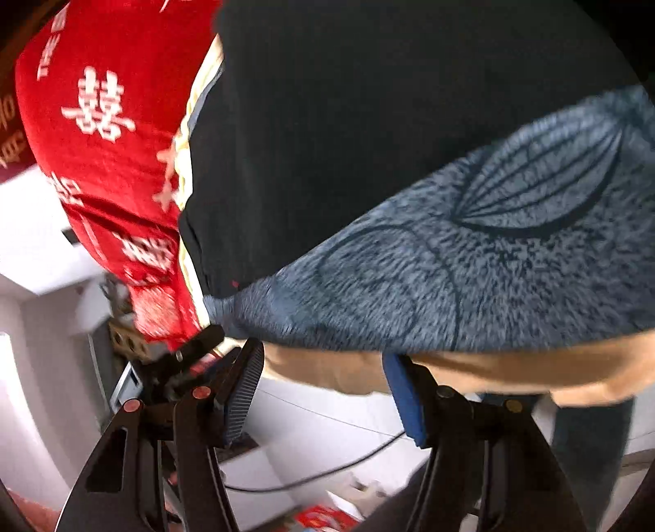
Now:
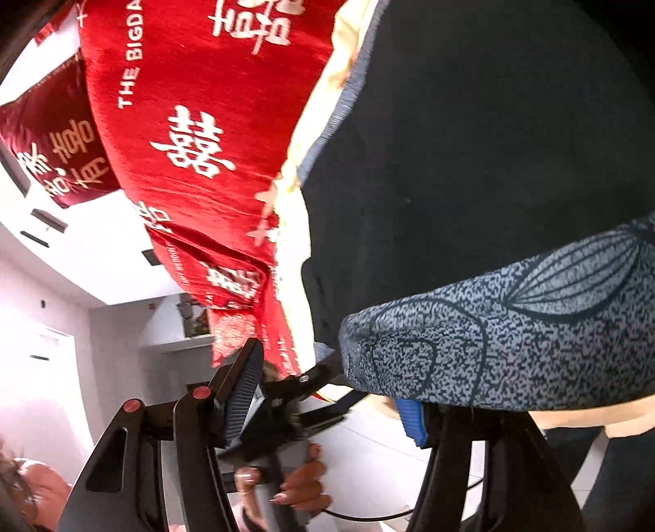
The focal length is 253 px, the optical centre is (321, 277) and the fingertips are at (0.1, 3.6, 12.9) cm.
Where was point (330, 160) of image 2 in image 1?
[215, 108]
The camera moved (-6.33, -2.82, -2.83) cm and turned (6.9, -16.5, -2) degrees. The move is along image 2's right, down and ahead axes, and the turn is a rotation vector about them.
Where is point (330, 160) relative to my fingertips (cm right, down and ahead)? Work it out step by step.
Match in image 1: (215, 108)
Lens distortion: too large to triangulate
Depth ≈ 30.1 cm
Right of the camera ≈ 1.2 cm
Down from the camera ≈ -15.2 cm
From the fingertips = (right, down, depth) - fingertips = (1.2, -15.2, 30.1) - (0.1, 3.6, 12.9) = (1.1, -18.8, 17.2) cm
If I closed now, would that point be between the fingertips? no
